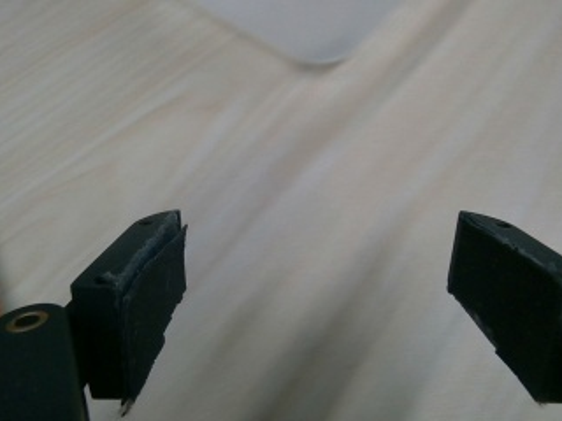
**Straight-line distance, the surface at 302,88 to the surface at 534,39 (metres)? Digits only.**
0.127

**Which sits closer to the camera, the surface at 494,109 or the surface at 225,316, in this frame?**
surface at 225,316

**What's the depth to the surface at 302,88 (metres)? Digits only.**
0.178

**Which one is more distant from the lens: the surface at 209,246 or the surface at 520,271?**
surface at 209,246

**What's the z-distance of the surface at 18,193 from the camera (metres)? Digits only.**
0.152

